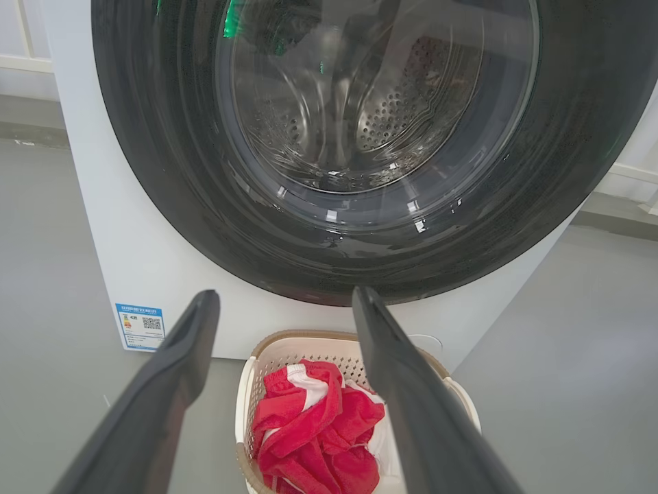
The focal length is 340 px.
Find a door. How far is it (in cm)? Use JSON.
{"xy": [378, 261], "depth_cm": 44.2}
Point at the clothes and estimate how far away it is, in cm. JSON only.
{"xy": [311, 425], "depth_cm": 40.1}
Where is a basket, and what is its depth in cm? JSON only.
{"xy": [284, 342], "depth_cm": 52.4}
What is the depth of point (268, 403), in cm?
42.8
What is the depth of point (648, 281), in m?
1.06
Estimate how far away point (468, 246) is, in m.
0.41
